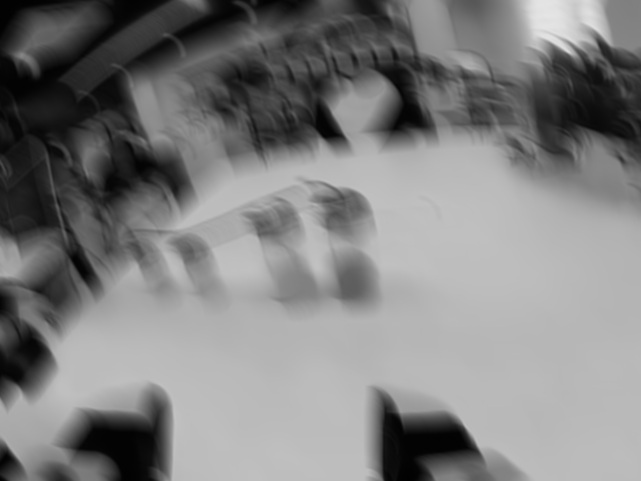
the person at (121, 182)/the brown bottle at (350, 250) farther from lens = the person
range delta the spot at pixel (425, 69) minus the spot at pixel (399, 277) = 226.9 centimeters
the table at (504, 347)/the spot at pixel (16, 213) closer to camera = the table at (504, 347)
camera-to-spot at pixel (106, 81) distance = 442.5 centimeters
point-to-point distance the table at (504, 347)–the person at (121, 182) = 243.7 centimeters
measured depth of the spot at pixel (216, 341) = 34.5 centimeters
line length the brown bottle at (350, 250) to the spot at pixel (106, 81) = 685.0 centimeters
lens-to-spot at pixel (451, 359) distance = 26.4 centimeters
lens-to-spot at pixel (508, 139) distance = 86.3 centimeters
